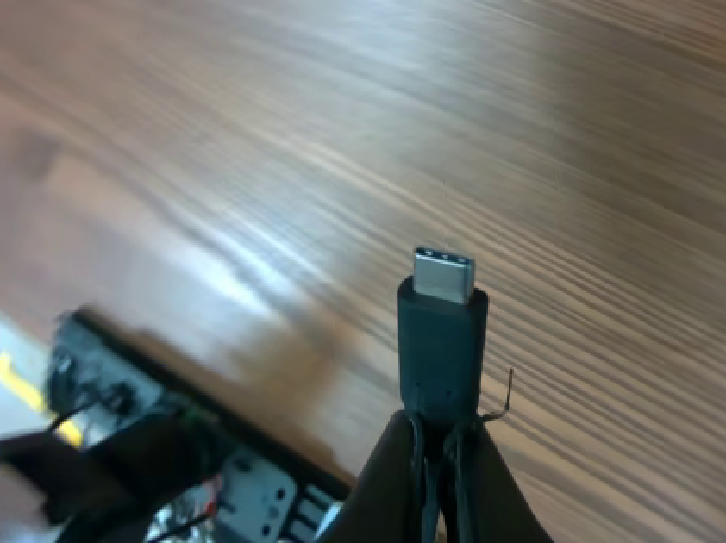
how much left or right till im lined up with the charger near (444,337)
That's 0.001 metres to the right.
